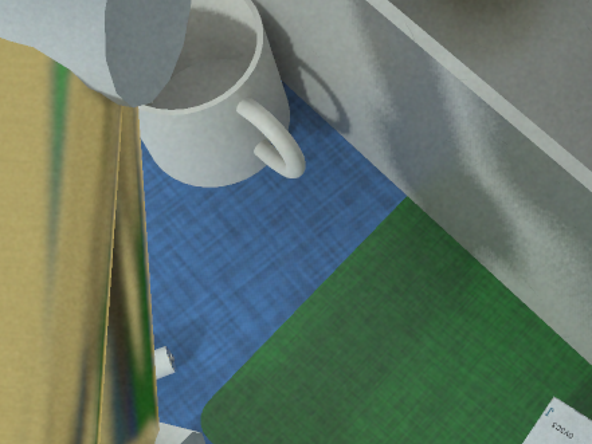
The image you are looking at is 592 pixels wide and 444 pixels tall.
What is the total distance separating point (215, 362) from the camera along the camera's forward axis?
0.58 metres

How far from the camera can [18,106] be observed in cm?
29.6

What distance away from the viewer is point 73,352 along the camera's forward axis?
11.84 inches

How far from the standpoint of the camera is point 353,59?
51.3cm

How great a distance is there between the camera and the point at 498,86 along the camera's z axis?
0.61 m

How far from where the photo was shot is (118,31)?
0.29 metres

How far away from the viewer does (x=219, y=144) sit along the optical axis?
58.0 cm
